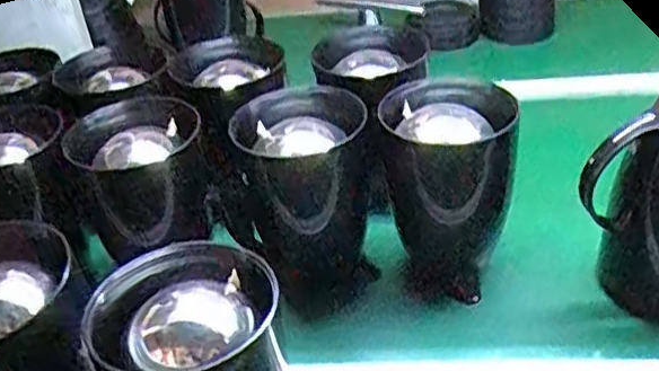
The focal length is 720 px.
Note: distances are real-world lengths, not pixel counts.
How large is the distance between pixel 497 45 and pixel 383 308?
0.66 meters

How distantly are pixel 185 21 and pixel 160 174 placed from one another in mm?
415

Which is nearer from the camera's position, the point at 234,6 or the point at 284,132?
the point at 284,132

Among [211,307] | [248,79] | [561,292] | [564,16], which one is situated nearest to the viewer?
[211,307]

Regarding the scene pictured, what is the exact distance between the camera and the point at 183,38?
40.87 inches

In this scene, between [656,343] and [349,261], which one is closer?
[656,343]

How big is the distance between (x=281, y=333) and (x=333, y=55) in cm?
31.9

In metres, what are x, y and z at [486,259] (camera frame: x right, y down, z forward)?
(0.160, 0.076, 0.733)

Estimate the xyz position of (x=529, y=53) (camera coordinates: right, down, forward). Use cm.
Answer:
(35.2, -23.2, 126.6)

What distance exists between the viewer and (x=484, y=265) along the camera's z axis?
737 mm

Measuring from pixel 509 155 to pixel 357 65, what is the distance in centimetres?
23.1

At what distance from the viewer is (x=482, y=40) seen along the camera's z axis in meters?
1.22

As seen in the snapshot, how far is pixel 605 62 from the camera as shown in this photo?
1330 millimetres

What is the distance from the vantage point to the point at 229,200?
72.2cm

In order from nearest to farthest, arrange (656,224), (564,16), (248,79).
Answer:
(656,224)
(248,79)
(564,16)

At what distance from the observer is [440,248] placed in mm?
723

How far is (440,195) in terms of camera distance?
70.6cm

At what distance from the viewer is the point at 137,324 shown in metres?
0.51

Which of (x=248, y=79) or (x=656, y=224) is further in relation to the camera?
(x=248, y=79)

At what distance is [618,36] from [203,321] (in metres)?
1.09

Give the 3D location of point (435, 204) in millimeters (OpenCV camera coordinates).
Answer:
(104, 19, 710)

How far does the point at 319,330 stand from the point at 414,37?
0.68m

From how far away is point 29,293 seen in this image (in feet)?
1.80
